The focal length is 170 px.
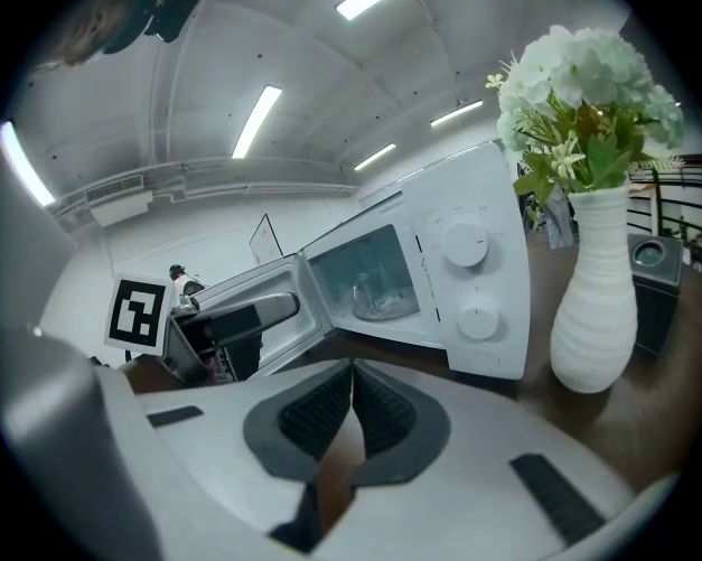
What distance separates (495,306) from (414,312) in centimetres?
19.8

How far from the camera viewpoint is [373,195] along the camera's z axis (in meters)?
5.405

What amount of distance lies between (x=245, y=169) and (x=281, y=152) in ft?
3.925

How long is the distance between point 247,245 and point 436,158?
5.266m

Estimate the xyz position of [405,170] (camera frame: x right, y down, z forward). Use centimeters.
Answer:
(165.5, -331.8, 443.8)

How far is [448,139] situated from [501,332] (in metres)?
5.617

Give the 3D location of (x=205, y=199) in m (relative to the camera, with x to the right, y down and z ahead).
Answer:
(-2.840, -1.558, 2.509)

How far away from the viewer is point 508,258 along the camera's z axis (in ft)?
0.353

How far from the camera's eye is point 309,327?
44.4 centimetres

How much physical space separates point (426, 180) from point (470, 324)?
143 mm

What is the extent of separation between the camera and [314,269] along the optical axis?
447 mm

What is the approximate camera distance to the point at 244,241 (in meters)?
3.021

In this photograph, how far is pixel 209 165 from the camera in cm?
213.3

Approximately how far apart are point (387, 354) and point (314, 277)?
267 mm

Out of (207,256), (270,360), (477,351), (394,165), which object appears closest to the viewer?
(477,351)

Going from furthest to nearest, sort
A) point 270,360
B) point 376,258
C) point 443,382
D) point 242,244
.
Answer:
point 242,244 > point 376,258 > point 270,360 > point 443,382

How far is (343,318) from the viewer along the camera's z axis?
0.439 metres

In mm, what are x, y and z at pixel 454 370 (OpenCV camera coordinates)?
(140, 123, 194)

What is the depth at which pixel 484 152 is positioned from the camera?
88 mm

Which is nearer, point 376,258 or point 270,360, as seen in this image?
point 270,360

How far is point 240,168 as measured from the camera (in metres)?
2.708

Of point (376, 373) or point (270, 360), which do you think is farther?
point (270, 360)

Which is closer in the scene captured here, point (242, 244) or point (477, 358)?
point (477, 358)
